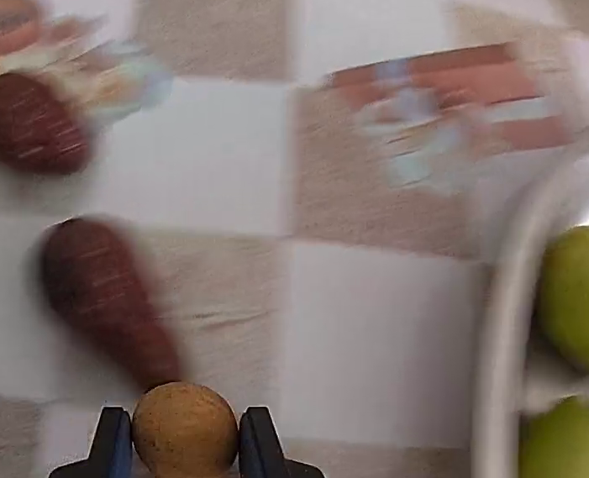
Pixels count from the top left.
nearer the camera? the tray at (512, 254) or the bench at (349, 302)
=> tray
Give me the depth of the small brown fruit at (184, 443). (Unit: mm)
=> 106
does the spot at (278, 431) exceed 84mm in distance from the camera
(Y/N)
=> Y
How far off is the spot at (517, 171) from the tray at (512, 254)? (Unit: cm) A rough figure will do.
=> 6
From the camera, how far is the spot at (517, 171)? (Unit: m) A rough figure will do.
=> 0.18
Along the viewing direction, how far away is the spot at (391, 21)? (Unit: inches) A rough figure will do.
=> 8
